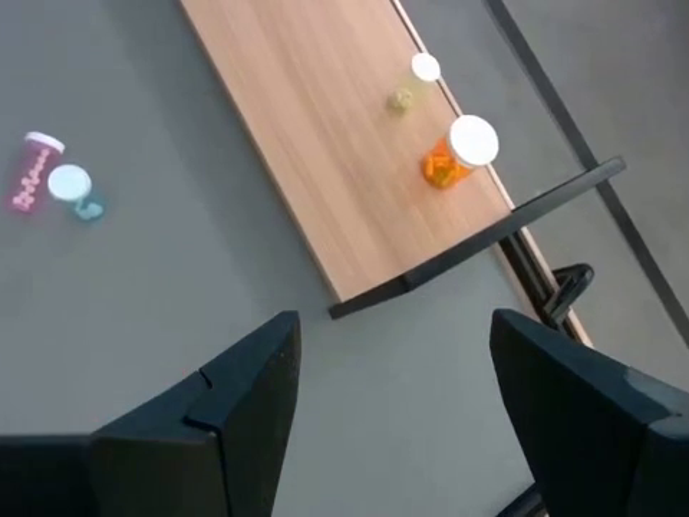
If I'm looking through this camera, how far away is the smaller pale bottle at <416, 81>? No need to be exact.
About 39 cm
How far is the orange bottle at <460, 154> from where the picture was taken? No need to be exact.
About 37 cm
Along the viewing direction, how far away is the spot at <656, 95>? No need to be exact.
About 176 cm
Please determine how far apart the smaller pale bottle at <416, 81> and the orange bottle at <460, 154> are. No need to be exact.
About 8 cm
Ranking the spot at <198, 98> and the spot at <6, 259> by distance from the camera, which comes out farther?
The spot at <198, 98>
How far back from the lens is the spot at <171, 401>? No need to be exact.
About 7 cm
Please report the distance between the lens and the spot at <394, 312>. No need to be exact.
About 44 cm
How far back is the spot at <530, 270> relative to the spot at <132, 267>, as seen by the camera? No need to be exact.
About 8 cm
